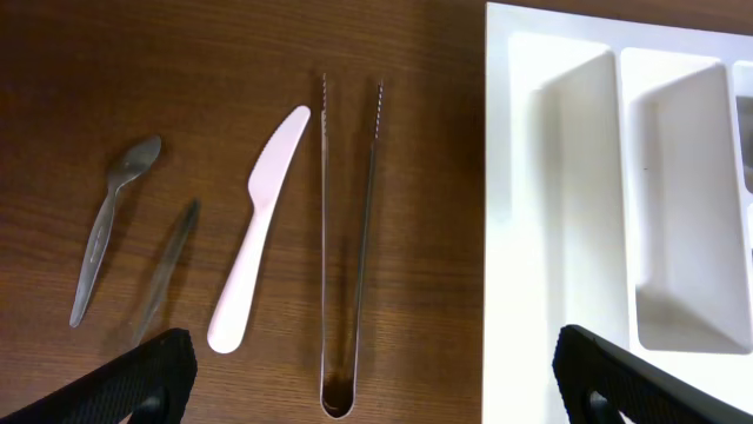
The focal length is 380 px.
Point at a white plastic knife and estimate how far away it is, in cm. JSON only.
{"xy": [271, 170], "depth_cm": 26.3}
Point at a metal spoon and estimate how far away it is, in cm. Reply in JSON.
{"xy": [137, 160], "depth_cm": 25.6}
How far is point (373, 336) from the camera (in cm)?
25.3
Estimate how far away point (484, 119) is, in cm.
23.6
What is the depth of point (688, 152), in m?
0.276
